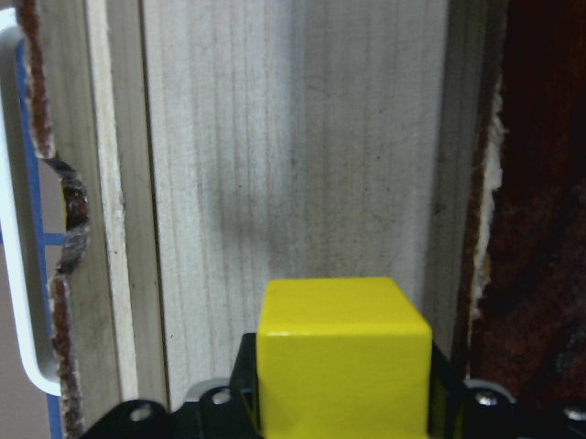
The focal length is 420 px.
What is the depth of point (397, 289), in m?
0.148
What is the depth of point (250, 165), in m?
0.211
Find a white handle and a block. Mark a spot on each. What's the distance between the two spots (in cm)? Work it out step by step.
White handle: at (19, 242), depth ≈ 18.0 cm
Block: at (344, 343), depth ≈ 11.5 cm
Difference in the image plane ≈ 13.3 cm
Depth difference = 18.0 − 11.5 = 6.5 cm
Straight-line distance = √(difference in the image plane² + depth difference²) = √(13.3² + 6.5²) = 14.8 cm
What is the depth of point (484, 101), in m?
0.130
